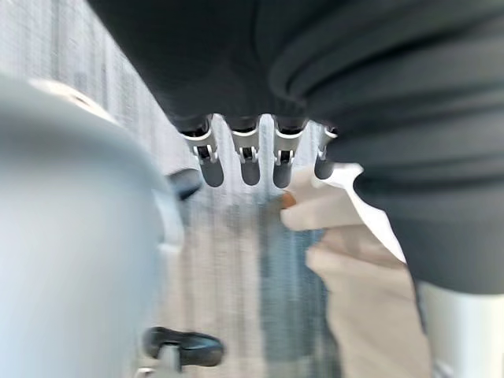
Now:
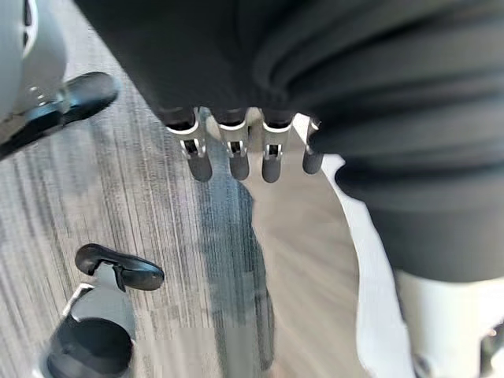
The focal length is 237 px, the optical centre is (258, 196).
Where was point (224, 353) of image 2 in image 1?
out of view
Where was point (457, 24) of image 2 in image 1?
on the gripper
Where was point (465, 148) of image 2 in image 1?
on the gripper
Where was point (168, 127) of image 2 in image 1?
on the gripper
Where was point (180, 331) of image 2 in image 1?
out of view
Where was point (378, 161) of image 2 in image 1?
on the gripper
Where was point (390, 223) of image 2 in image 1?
on the gripper
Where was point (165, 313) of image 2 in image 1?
out of view
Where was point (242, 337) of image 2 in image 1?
out of view
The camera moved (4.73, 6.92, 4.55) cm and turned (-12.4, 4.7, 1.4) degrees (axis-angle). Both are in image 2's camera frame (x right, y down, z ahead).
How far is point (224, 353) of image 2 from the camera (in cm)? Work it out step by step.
In image 1: out of view, so can't triangulate
Depth by eye ≈ 83.6 cm
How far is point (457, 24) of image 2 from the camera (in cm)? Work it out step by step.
In image 1: it moves with the camera, so can't triangulate
Depth by eye ≈ 4.3 cm
